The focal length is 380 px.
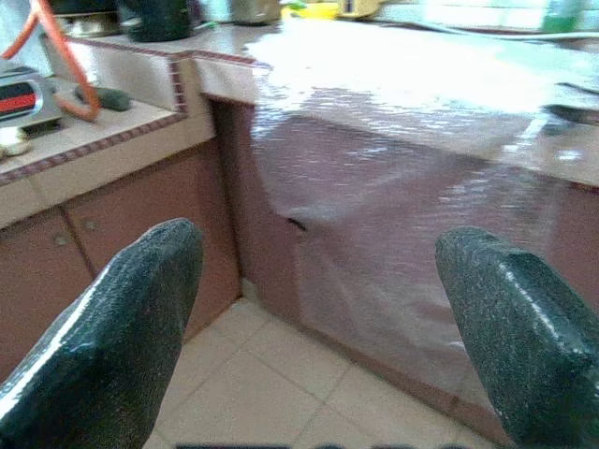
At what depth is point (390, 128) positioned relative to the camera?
517mm

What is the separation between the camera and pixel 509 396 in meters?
0.071

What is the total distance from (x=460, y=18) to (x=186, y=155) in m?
0.737

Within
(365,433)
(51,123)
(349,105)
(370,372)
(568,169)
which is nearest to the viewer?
(568,169)

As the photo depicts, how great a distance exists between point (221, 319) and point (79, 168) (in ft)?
2.134

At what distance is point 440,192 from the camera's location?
0.521m

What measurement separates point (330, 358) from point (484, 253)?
3.282 ft

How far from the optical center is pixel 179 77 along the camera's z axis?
2.364ft

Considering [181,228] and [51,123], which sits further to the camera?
[51,123]

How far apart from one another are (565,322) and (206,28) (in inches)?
41.97

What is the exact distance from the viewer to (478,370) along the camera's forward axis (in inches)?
3.19

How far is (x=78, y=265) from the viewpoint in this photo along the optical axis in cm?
73.1

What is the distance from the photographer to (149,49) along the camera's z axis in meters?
0.751

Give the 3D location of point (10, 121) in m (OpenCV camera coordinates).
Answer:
(-0.484, -0.165, 0.630)

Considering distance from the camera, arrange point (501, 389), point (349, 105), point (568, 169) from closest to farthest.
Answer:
point (501, 389), point (568, 169), point (349, 105)

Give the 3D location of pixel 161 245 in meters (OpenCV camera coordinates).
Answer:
(-0.029, 0.005, 0.079)

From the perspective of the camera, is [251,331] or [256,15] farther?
[251,331]

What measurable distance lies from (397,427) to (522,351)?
931 millimetres

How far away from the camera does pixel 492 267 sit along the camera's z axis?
7.6 centimetres

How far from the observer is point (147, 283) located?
69 millimetres

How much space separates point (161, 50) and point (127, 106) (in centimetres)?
13.5

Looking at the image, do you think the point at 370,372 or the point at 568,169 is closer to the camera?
the point at 568,169

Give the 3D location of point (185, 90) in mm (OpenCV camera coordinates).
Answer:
(-223, -254, 738)
